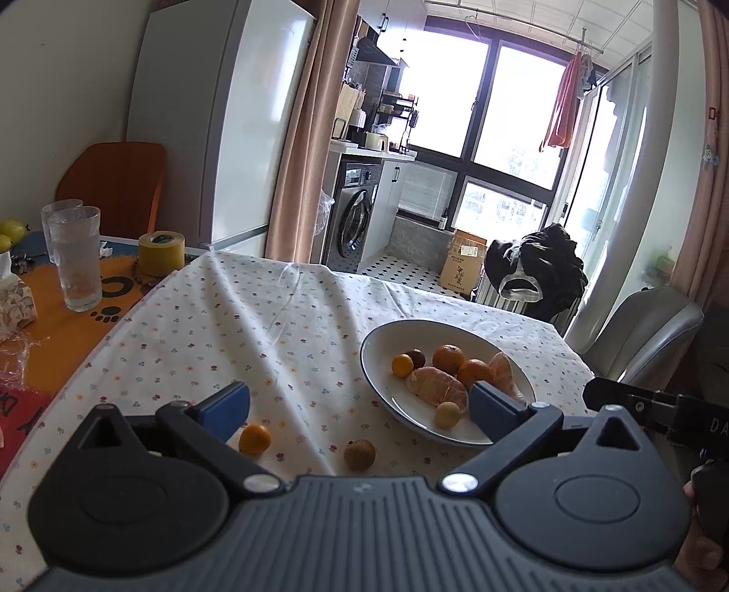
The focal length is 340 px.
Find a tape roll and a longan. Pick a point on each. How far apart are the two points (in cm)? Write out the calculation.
Tape roll: pixel (161, 255), depth ≈ 45.1 cm
Longan: pixel (359, 454), depth ≈ 26.0 cm
Gap in the image plane ≈ 36.2 cm
Depth gap = 45.1 - 26.0 = 19.1 cm
Distance = sqrt(gap in the image plane^2 + depth gap^2) = sqrt(36.2^2 + 19.1^2) = 40.9 cm
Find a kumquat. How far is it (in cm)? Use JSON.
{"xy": [255, 440], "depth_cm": 24.8}
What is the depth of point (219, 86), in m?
0.772
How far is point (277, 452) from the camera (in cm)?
26.0
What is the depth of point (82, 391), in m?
0.234
